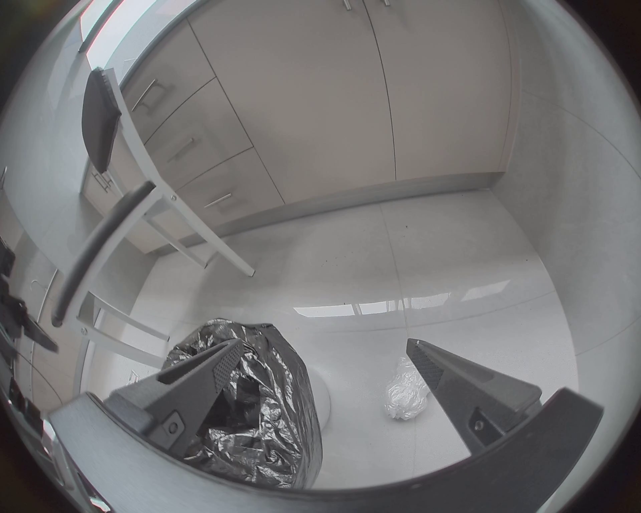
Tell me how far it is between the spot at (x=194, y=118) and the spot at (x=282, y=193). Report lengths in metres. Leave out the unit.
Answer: 0.371
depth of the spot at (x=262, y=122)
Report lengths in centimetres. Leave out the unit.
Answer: 37.6
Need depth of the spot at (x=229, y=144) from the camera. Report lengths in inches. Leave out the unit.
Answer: 16.5
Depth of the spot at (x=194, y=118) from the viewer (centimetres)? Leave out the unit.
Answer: 34.2
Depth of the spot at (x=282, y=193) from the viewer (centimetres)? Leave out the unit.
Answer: 55.9
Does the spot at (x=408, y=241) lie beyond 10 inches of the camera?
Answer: yep
